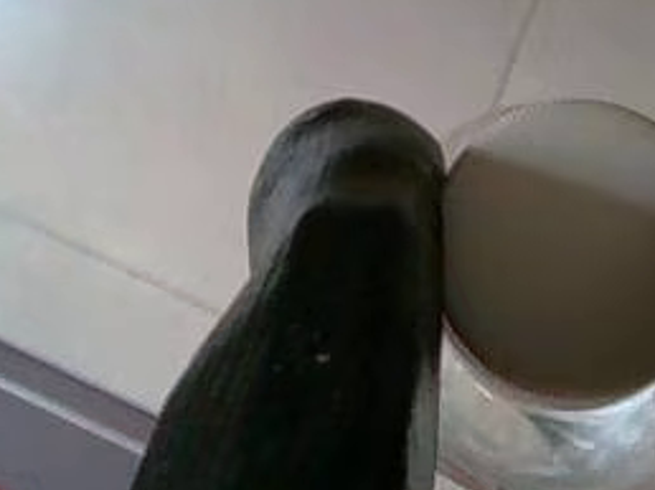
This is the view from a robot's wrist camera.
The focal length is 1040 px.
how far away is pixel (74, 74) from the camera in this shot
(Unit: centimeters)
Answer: Pixel (74, 74) sits about 74.6 cm away.
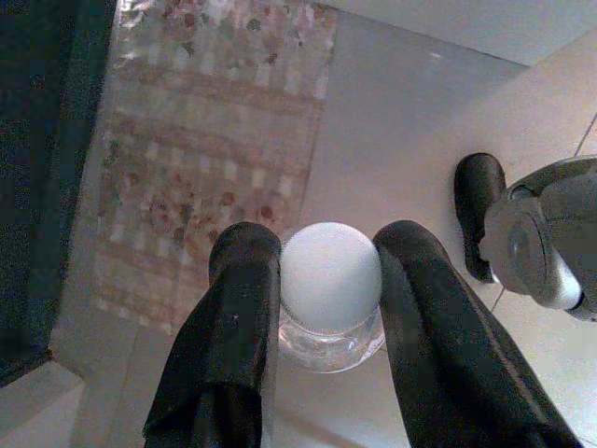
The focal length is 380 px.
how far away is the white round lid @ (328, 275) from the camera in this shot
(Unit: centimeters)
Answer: The white round lid @ (328, 275) sits about 9.1 cm away.
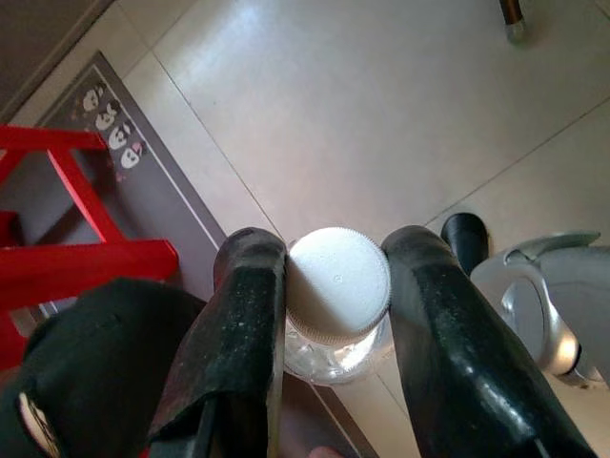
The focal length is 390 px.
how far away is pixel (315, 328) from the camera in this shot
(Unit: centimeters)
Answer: Pixel (315, 328) sits about 9.0 cm away.
